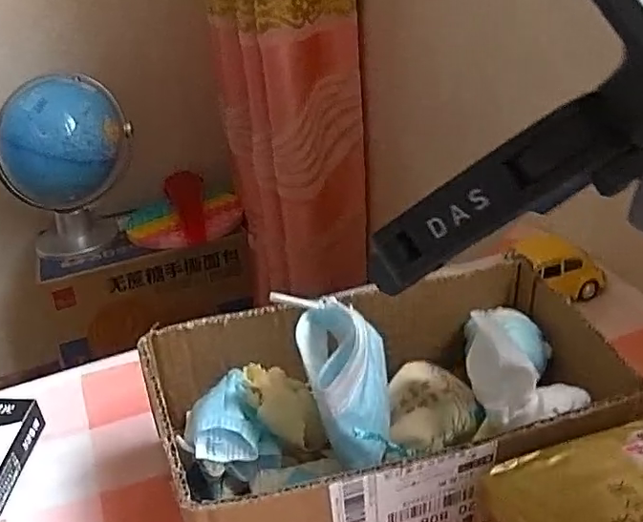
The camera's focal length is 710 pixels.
Query: I want to know how far pixel column 272, row 501 is from the camera.
Result: From the lens, pixel column 272, row 501 is about 0.265 m away.
Query: i need the depth for pixel column 487, row 497
Result: From the viewpoint of this photo, pixel column 487, row 497 is 0.276 m away.
Query: Pixel column 587, row 52 or the gold packet at column 621, row 503: which one is nearer the camera?
Result: In this photo, of pixel column 587, row 52 and the gold packet at column 621, row 503, the one closer to the camera is the gold packet at column 621, row 503.
Query: Distance between the gold packet at column 621, row 503 and pixel column 272, row 501 please
Result: Between the gold packet at column 621, row 503 and pixel column 272, row 501, the distance is 0.140 m.
Query: Compute the depth of pixel column 220, row 281 in camera coordinates.
Result: From where the picture was taken, pixel column 220, row 281 is about 1.115 m away.
Query: Camera distance of pixel column 112, row 298?
Result: Looking through the camera, pixel column 112, row 298 is about 1.061 m away.
